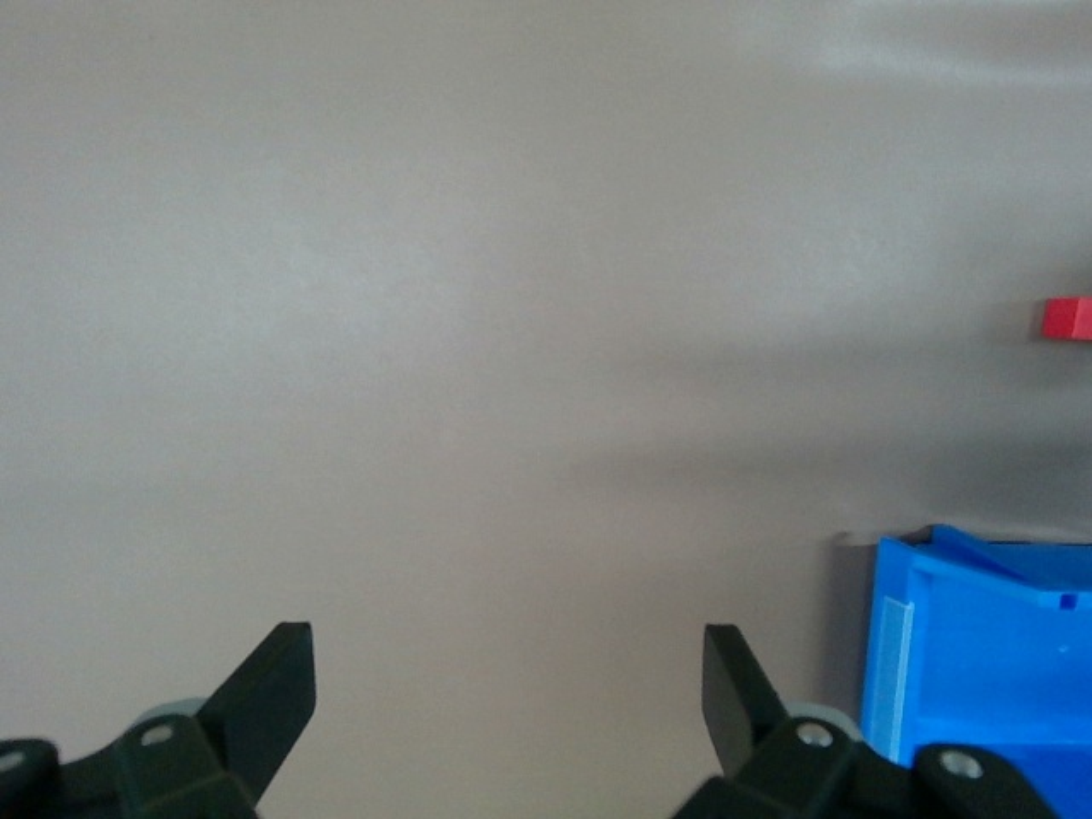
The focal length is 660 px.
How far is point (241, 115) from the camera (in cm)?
53.7
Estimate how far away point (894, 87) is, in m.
0.556
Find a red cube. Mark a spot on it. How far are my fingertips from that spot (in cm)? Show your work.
Where the fingertips would meet: pixel (509, 666), depth ≈ 16.4 cm
Red cube: pixel (1067, 318), depth ≈ 56.9 cm
Forward = object depth - fingertip depth = 56.9 - 16.4 = 40.5 cm
Right of the fingertips ≈ 45.9 cm
Down from the fingertips ≈ -14.8 cm
Total distance = √(forward² + right² + down²) = √(40.5² + 45.9² + (-14.8)²) = 63.0 cm
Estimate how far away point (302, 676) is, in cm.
14.7
